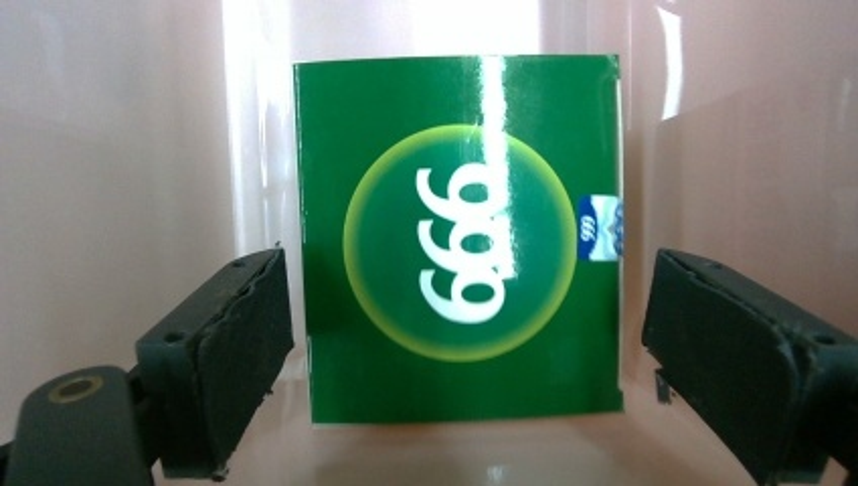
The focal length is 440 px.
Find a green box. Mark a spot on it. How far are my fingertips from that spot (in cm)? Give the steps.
Where the fingertips would meet: pixel (463, 268), depth ≈ 11.2 cm
Green box: pixel (460, 146), depth ≈ 9.8 cm
Ahead = object depth - fingertip depth = 9.8 - 11.2 = -1.4 cm
Right of the fingertips ≈ -0.2 cm
Down from the fingertips ≈ -2.8 cm
Straight-line distance = √(ahead² + right² + down²) = √((-1.4)² + (-0.2)² + (-2.8)²) = 3.1 cm
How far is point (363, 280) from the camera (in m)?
0.101
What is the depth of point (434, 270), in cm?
10.1
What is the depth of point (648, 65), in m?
0.190
